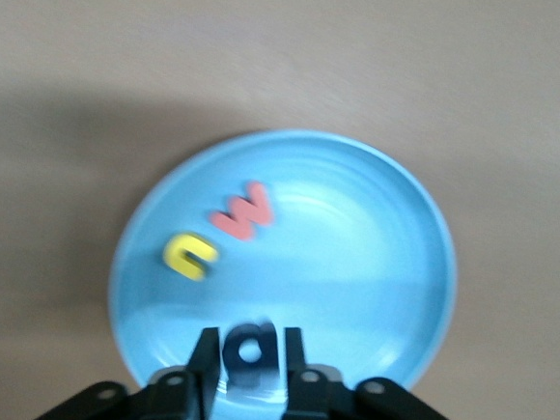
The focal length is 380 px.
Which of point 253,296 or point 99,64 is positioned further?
point 253,296

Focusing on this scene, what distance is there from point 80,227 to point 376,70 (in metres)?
0.19

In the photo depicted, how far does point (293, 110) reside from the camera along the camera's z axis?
0.21 meters

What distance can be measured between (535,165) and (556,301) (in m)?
0.11

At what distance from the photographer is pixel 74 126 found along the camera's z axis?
196 mm

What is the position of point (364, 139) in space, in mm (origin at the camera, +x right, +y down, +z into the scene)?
(50, -42, 221)

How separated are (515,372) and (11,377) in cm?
34.7

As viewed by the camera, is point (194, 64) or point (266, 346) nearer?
point (266, 346)

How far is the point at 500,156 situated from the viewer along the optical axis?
236mm

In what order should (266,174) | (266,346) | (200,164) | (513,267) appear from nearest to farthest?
(266,346) → (200,164) → (266,174) → (513,267)

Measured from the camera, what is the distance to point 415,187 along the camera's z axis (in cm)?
20.9

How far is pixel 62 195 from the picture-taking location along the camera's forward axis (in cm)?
20.4

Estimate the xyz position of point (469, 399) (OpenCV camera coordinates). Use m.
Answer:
(0.143, 0.143, 0.280)

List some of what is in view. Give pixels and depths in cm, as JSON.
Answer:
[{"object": "plate", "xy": [351, 257], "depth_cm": 23.5}]

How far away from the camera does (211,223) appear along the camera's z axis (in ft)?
0.71

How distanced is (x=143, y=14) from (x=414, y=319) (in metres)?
0.24

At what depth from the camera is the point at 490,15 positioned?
0.21 m

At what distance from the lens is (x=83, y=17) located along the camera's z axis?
0.18m
